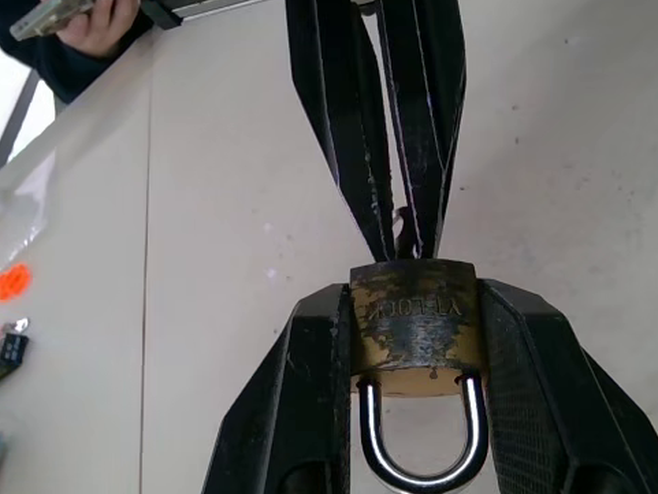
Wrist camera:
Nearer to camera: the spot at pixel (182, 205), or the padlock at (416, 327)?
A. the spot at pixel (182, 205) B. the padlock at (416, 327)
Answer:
B
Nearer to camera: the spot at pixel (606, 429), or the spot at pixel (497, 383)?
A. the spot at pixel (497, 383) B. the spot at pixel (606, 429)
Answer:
B
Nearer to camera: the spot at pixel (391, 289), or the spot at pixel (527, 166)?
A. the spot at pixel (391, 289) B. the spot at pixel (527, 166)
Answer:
A
